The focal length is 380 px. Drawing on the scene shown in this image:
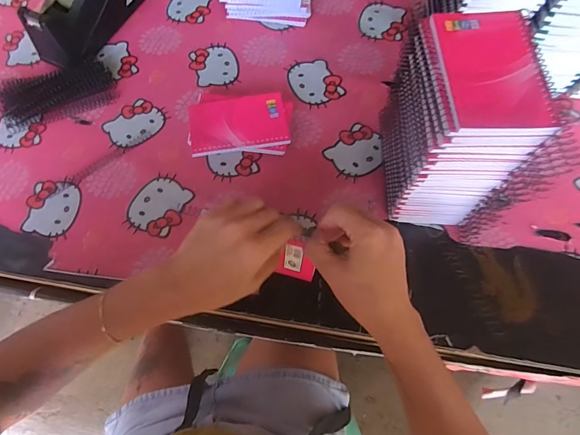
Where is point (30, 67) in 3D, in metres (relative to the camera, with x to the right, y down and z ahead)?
(-0.421, -0.244, 0.569)

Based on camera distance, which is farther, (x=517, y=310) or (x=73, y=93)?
(x=73, y=93)

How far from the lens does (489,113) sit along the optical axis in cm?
33.1

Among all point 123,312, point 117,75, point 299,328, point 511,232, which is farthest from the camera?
point 117,75

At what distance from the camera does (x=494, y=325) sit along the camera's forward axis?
0.45 meters

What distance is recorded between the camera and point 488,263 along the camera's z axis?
48.1 cm

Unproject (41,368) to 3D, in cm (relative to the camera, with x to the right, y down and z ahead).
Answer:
(-21.5, 13.0, 30.7)

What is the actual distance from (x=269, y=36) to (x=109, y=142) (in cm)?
30.8

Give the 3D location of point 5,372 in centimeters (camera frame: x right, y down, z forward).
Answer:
(-24.4, 13.2, 30.1)

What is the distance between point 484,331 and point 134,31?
2.171ft

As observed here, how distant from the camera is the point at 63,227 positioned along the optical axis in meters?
0.47

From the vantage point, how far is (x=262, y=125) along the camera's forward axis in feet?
1.67

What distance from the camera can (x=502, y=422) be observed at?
3.986ft

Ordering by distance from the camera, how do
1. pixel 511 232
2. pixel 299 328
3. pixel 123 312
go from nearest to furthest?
pixel 123 312, pixel 299 328, pixel 511 232

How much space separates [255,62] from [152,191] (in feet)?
0.85

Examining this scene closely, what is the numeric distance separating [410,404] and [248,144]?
0.34m

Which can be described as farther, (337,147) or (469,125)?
(337,147)

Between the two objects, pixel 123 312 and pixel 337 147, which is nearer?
pixel 123 312

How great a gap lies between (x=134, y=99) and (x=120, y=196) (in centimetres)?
16.4

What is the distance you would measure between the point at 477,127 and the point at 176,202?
1.134 feet

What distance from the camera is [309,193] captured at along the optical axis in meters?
0.50

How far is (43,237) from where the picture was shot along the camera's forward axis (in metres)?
0.46

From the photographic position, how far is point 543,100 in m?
0.34
